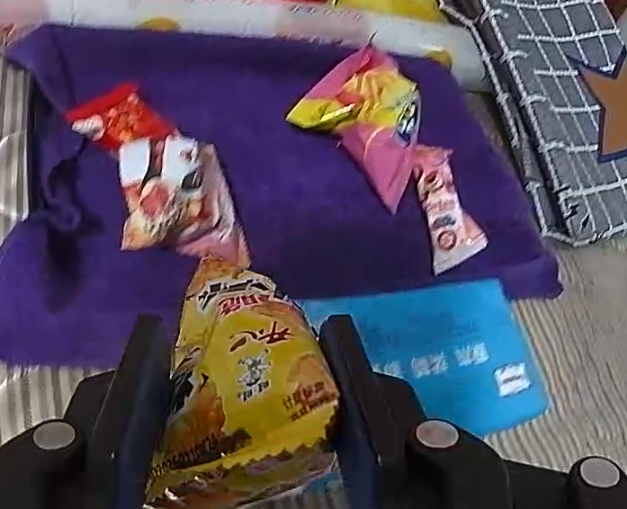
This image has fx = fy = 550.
Work out which of the yellow snack packet at (242, 375) and the purple towel at (278, 195) is closer to the camera.
The yellow snack packet.
The pink-and-yellow packet at (368, 114) or the red-and-white packet at (171, 185), which one's closer?
The red-and-white packet.
How far is the purple towel at (278, 195) to the yellow snack packet at (242, 375) in meters?
0.257 m.
Depth reading at the small pink packet at (446, 209) in meters?
0.372 m.
